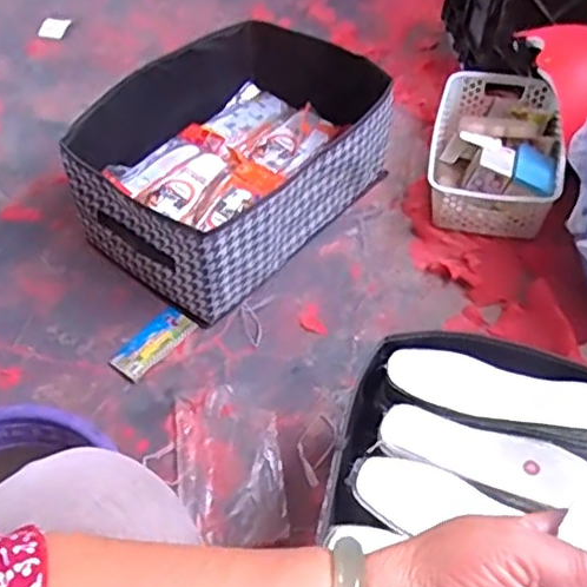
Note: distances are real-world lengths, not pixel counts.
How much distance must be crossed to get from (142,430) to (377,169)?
1.822 feet

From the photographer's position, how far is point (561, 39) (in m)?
1.087

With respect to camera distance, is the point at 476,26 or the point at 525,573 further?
the point at 476,26

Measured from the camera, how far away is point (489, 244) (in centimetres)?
110.3

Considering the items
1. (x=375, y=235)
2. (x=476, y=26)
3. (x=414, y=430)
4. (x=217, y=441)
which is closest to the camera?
(x=414, y=430)

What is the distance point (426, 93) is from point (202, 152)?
46.3cm

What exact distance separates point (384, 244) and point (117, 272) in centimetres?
41.2

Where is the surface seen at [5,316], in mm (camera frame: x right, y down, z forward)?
(-424, 34, 1044)

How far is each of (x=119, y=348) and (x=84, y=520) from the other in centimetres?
65.0

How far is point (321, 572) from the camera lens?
0.300 metres

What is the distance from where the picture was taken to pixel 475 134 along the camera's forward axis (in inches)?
43.39

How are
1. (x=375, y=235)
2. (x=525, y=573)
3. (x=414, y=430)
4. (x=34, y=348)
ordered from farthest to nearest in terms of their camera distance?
(x=375, y=235), (x=34, y=348), (x=414, y=430), (x=525, y=573)

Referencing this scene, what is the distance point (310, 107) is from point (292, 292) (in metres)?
0.356

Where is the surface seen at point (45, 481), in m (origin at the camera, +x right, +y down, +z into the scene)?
(-0.132, 0.100, 0.374)

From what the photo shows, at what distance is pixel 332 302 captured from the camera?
1036mm

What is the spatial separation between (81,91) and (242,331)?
0.694 metres

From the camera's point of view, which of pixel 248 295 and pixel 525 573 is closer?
pixel 525 573

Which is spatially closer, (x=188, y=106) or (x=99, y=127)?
(x=99, y=127)

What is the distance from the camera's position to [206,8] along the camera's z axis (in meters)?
1.523

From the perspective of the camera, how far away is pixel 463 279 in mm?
1066

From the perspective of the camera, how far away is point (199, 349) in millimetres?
992

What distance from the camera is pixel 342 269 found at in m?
1.078

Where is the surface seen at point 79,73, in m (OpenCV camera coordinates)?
(-0.426, -0.437, 1.437)
